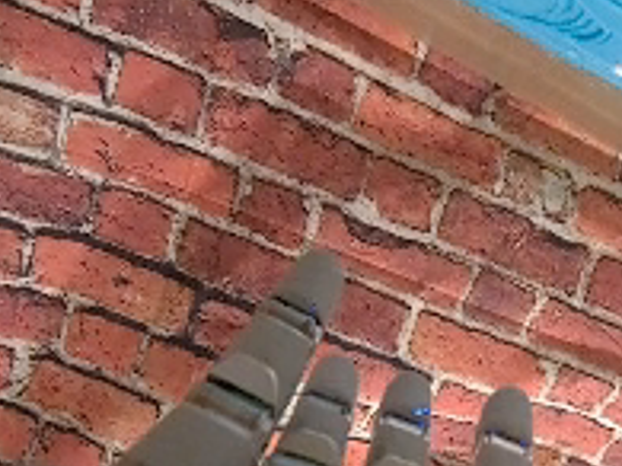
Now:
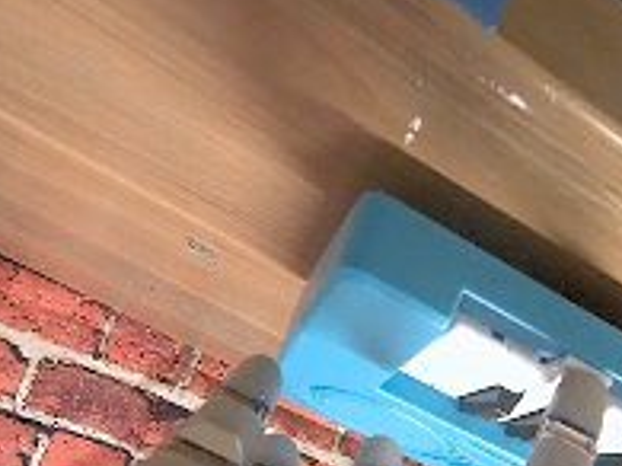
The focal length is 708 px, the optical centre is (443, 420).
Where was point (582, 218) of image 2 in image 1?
out of view
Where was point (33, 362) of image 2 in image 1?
out of view
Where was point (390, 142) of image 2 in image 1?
out of view
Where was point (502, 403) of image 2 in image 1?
out of view
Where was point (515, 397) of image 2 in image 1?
out of view
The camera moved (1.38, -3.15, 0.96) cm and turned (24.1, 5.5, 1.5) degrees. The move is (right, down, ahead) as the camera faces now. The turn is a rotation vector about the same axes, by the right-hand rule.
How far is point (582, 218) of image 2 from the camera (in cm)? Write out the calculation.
Same point in image 1: out of view, so can't triangulate
Depth by eye ≈ 16.8 cm
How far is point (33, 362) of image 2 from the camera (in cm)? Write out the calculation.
Same point in image 1: out of view, so can't triangulate
Depth by eye ≈ 75.8 cm
